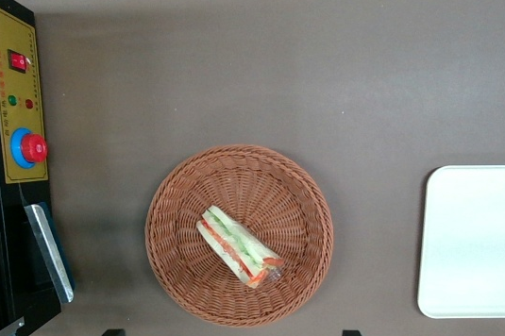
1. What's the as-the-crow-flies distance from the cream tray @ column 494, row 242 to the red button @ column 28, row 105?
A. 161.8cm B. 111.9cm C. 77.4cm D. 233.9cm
C
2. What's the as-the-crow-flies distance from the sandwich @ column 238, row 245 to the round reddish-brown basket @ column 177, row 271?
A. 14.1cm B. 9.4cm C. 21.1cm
A
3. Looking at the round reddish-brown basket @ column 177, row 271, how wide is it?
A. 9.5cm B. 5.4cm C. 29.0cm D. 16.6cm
C
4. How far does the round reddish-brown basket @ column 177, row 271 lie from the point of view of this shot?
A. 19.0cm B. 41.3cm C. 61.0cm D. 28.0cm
C
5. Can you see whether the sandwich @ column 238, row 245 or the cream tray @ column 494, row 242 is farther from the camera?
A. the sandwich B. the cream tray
B
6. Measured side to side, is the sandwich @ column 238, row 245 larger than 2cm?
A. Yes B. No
A
